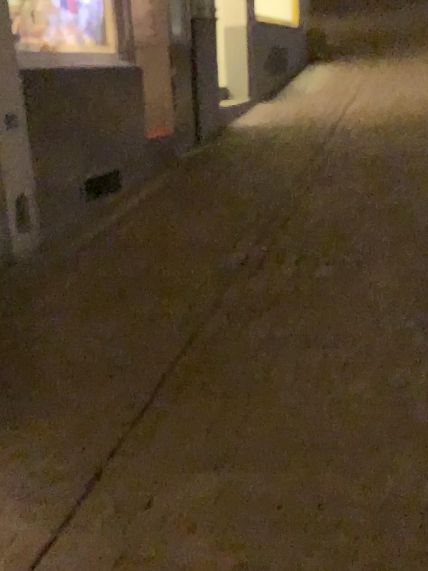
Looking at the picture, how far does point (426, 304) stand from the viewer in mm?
3781

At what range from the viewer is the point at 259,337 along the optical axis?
357cm

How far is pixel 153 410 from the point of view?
301 centimetres

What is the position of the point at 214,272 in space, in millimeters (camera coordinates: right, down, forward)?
(1, -66, 4447)

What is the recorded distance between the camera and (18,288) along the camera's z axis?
4.31 meters

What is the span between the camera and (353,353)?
3.34 meters

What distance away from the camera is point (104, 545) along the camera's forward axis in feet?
7.48

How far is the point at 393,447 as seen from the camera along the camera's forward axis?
8.63 ft

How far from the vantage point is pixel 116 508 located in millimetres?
2444

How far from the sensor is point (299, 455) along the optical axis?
263 cm
